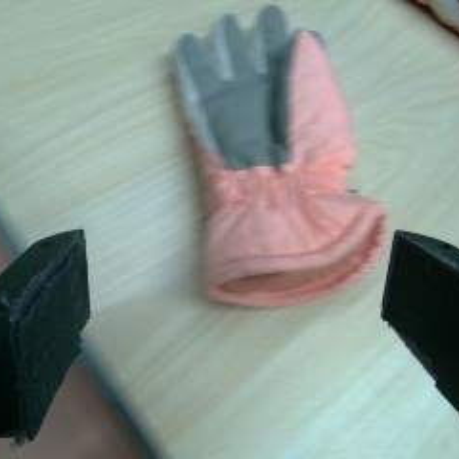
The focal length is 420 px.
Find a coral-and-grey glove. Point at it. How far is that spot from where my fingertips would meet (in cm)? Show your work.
Where the fingertips would meet: pixel (236, 257), depth ≈ 11.4 cm
Coral-and-grey glove: pixel (295, 232), depth ≈ 19.5 cm
Forward = object depth − fingertip depth = 19.5 − 11.4 = 8.1 cm
Right of the fingertips ≈ 3.5 cm
Down from the fingertips ≈ -0.6 cm
Total distance = √(forward² + right² + down²) = √(8.1² + 3.5² + (-0.6)²) = 8.8 cm
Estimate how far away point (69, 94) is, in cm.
27.0
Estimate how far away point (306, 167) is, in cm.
22.2
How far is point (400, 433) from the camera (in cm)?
21.4
